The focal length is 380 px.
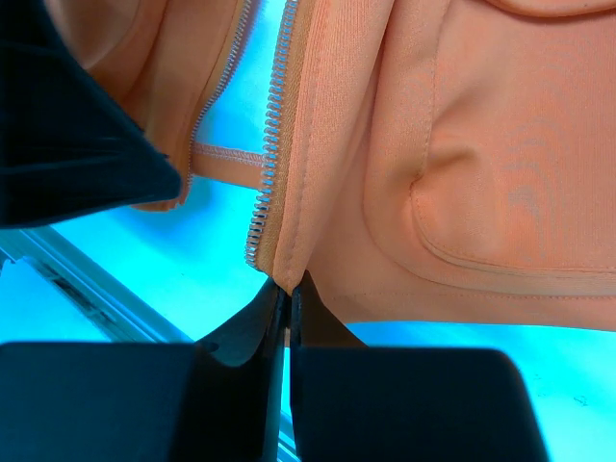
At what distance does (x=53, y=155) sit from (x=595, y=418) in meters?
0.253

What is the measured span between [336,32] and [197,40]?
12.5 centimetres

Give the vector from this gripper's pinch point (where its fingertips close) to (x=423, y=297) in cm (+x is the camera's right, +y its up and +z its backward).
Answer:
(6.4, -1.4, -4.0)

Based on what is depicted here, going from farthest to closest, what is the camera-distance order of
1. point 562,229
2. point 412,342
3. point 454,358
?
point 412,342, point 562,229, point 454,358

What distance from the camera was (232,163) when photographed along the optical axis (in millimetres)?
225

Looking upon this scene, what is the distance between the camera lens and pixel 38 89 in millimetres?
126

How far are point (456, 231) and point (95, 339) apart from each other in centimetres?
26.2

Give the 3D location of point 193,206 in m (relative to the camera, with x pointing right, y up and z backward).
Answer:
(-0.073, 0.019, -0.239)

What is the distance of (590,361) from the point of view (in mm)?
167

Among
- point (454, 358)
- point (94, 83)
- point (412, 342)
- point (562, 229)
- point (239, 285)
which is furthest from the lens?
point (239, 285)

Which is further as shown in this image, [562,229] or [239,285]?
[239,285]

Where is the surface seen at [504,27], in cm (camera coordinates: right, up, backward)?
(8.4, 9.0, -15.9)

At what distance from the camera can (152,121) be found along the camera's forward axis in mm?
220

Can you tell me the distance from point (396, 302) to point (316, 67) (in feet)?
0.405

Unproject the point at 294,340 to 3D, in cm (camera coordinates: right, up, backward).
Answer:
(-0.3, -2.2, -8.0)

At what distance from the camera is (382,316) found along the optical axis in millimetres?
197

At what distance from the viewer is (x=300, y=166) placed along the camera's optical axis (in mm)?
118

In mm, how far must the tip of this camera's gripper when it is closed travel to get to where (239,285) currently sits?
92

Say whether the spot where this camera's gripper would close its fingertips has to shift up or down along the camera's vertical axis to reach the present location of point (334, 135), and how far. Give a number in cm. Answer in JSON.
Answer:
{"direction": "up", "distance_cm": 4.8}

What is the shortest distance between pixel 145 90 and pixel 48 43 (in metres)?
0.105

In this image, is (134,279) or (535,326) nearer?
(535,326)

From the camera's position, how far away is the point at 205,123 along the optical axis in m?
0.229

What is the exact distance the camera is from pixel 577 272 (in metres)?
0.161

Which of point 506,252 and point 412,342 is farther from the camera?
point 412,342

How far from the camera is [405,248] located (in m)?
0.185

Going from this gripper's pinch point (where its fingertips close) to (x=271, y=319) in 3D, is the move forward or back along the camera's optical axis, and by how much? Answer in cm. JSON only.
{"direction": "back", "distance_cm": 5.6}

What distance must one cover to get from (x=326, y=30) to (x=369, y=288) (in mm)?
124
